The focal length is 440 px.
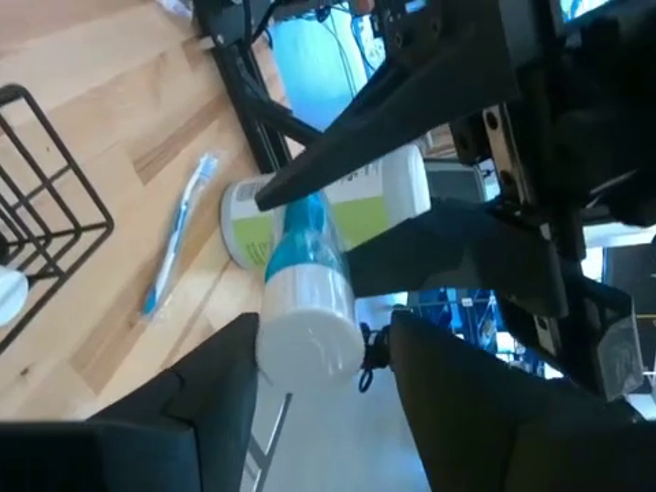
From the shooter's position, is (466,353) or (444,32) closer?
(466,353)

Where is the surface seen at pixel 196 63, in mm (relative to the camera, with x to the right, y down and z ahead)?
(-147, -203, 481)

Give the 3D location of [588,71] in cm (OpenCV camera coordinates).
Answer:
(7.1, -4.7, 12.7)

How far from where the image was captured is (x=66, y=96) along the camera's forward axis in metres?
0.310

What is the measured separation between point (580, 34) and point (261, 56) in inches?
22.27

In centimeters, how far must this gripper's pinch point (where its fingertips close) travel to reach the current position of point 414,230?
6.6

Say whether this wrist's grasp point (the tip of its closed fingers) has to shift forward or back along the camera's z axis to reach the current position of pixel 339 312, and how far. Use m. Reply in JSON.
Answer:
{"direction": "back", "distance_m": 0.019}

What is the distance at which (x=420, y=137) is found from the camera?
0.128m

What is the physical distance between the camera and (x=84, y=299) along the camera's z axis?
0.302 m

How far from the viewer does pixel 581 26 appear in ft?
0.424

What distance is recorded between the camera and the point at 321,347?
9.1 cm

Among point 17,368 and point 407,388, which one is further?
point 17,368

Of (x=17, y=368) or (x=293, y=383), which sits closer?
(x=293, y=383)

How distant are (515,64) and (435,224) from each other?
0.060 meters

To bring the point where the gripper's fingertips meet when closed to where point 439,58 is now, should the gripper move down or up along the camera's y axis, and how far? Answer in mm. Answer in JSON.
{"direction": "up", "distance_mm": 70}

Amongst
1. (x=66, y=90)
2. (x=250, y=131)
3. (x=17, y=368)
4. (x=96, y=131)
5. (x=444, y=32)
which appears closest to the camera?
(x=444, y=32)

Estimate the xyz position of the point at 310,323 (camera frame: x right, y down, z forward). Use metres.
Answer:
(-0.004, 0.016, 0.089)

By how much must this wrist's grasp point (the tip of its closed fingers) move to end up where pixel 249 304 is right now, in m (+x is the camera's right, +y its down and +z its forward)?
(-0.096, 0.050, 0.415)

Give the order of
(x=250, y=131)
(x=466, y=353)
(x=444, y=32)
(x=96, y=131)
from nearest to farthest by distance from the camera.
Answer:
(x=466, y=353), (x=444, y=32), (x=96, y=131), (x=250, y=131)

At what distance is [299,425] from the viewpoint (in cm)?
245.6

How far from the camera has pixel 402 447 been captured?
4.086 meters

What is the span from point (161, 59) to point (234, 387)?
1.423 ft

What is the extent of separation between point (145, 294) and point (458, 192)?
7.580 feet

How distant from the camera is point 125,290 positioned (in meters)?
0.341

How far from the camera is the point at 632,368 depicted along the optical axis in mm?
155

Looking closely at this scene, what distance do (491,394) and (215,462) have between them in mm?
42

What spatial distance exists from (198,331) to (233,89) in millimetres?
299
